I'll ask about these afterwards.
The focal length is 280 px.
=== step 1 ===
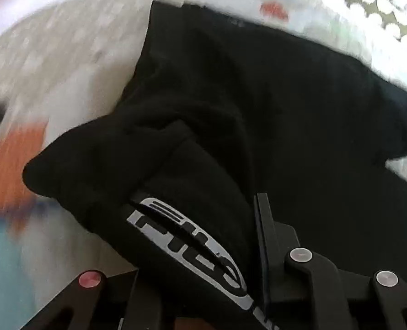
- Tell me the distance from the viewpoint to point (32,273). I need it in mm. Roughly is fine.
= 126
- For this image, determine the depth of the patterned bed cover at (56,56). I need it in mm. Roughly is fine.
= 207
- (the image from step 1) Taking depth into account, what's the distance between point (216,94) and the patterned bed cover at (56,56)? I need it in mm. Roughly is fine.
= 145
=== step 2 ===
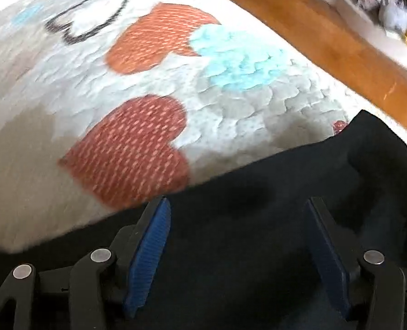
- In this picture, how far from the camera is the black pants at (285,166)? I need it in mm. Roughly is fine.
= 152
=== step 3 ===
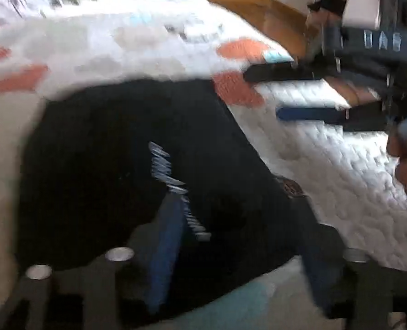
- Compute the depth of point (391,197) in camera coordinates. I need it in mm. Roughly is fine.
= 233
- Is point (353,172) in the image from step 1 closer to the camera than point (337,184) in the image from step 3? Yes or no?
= Yes
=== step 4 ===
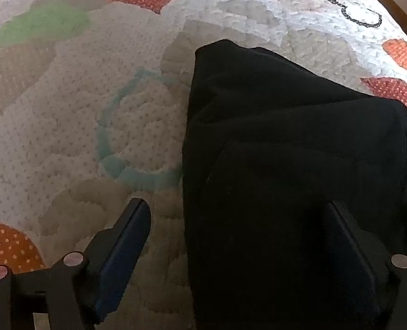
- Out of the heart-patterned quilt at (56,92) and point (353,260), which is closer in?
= point (353,260)
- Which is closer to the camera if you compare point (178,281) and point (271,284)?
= point (271,284)
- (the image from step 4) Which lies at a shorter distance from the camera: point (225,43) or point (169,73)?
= point (225,43)
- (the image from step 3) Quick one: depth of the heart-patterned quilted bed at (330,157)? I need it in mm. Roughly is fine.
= 272
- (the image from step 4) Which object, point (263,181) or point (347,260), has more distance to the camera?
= point (263,181)
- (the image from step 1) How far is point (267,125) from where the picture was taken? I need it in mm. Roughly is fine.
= 194
